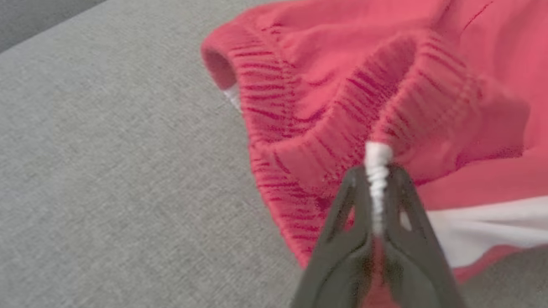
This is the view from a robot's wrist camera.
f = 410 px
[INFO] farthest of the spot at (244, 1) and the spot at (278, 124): spot at (244, 1)
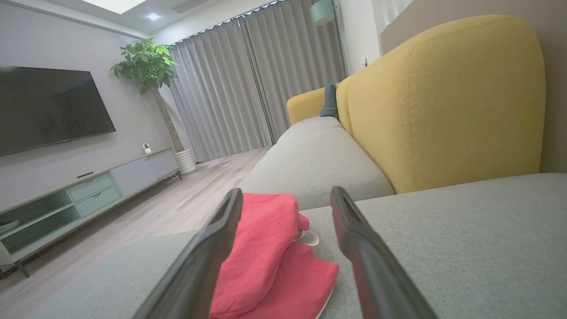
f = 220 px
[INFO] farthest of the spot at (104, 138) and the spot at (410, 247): spot at (104, 138)
